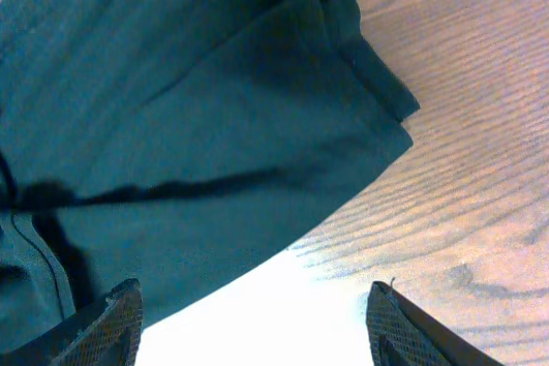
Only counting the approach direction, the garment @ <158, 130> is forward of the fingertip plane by 15.2 cm.
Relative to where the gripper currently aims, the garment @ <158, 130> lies 6.7 cm left and 0.9 cm up.
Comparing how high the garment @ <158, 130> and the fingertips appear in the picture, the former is higher.
